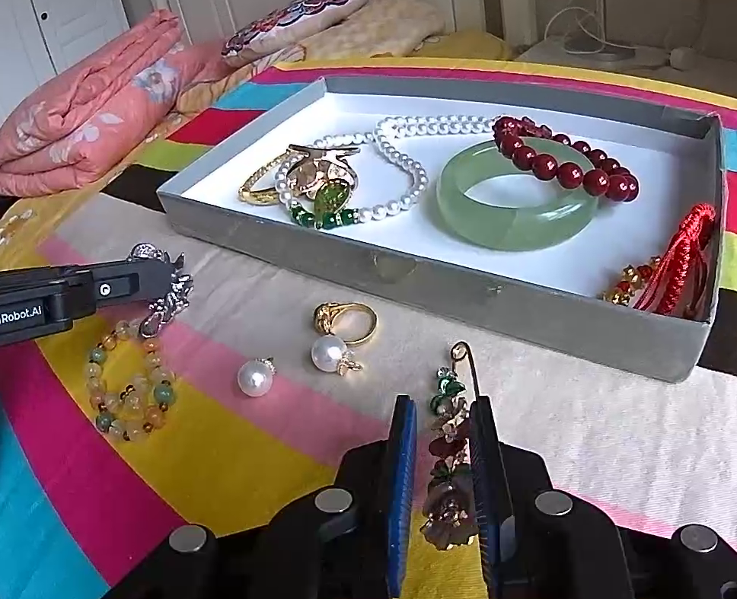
Which one is farther, camera-wise: point column 610, row 62 or point column 341, row 305? -> point column 610, row 62
At what distance from the camera does point column 390, row 288 appear? -> 0.189 m
How far into the scene is point column 496, row 103, counting from the camera? -> 0.282 m
Out of point column 513, row 383 and point column 607, row 236, which one is the farther away? -> point column 607, row 236
Can you tell how far point column 476, row 594 is from the camera? -> 0.109 m
How far is it from point column 607, row 236 over to point column 390, row 288? -> 0.101 m
Please determine how far apart point column 513, row 383 and point column 341, row 305 are. -> 0.079 m
